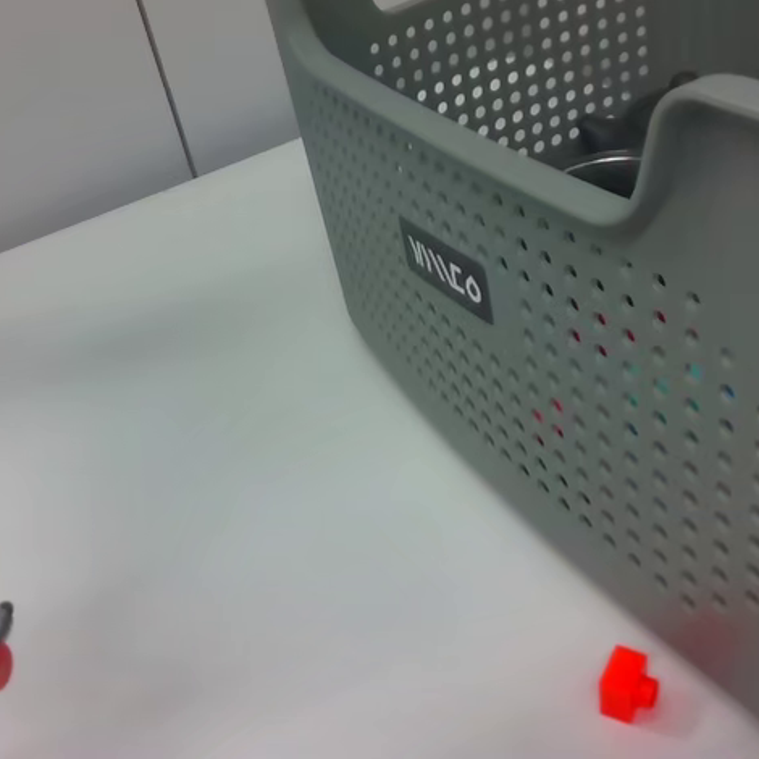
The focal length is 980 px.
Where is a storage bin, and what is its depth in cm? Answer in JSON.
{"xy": [557, 341], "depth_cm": 27.0}
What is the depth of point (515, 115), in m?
0.50
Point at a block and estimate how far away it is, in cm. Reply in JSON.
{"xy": [625, 683], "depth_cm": 28.5}
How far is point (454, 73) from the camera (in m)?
0.48
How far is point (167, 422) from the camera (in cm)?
46.3
